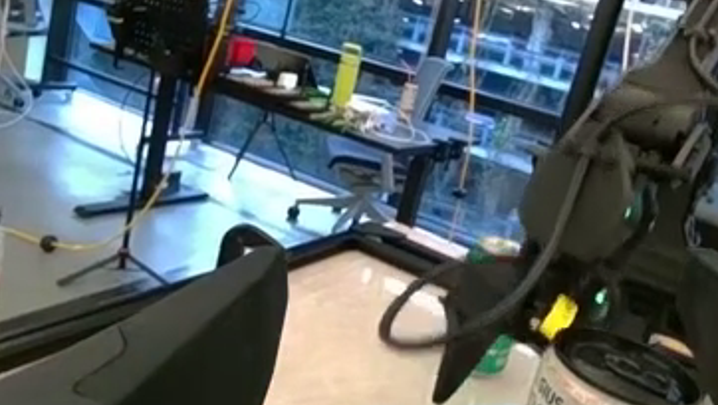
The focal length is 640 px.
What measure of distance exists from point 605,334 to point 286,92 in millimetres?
2264

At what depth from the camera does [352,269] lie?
784 mm

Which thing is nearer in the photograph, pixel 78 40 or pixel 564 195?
pixel 564 195

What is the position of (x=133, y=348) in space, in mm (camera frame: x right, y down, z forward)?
(-24, 16, 72)

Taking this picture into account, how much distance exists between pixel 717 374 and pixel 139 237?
112.58 inches

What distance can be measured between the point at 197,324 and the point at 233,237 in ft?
2.22

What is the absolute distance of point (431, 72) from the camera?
9.988ft

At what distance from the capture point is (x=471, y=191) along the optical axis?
354.3cm

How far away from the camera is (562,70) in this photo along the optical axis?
3.33m

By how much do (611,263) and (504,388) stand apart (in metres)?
0.25

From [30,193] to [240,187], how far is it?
3.529ft

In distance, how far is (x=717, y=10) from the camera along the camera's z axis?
1.550 ft

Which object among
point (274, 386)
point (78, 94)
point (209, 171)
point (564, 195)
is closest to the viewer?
point (564, 195)

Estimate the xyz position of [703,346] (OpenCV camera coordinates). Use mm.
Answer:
(52, 22, 95)

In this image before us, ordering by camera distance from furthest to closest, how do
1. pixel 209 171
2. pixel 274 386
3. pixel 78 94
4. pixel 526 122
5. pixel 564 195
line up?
pixel 78 94 → pixel 209 171 → pixel 526 122 → pixel 274 386 → pixel 564 195

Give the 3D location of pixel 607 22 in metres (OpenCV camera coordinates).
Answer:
(0.457, -0.329, 1.129)

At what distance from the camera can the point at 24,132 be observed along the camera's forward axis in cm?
378.8

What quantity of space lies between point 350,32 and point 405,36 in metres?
0.33

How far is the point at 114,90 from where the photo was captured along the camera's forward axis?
4.01m

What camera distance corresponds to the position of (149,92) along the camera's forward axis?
2914 millimetres

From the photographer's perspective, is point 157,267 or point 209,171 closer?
point 157,267

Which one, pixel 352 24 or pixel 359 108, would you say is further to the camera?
pixel 352 24

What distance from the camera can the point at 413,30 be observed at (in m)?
3.52
